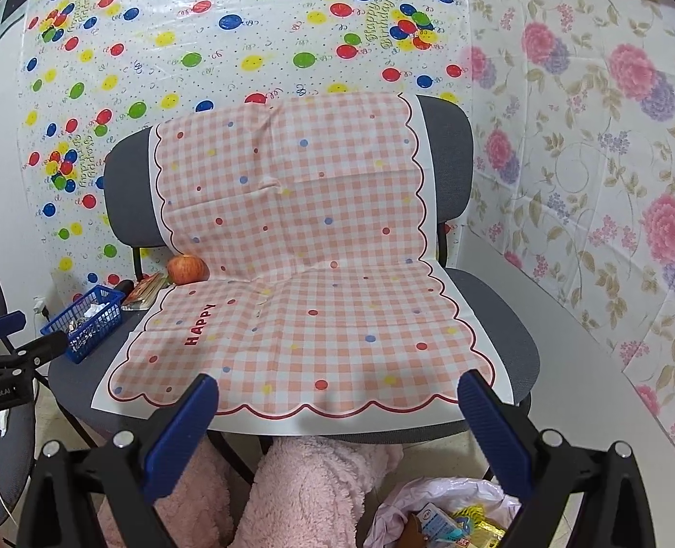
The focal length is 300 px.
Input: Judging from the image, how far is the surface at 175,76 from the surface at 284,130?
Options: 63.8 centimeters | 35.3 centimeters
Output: 35.3 centimeters
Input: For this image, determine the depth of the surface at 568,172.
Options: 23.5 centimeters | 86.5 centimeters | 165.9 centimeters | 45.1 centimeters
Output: 45.1 centimeters
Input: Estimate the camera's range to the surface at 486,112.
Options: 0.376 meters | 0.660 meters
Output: 0.660 meters
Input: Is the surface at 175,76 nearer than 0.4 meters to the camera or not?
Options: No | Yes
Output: No
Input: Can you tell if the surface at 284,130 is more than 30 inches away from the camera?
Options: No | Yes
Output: No
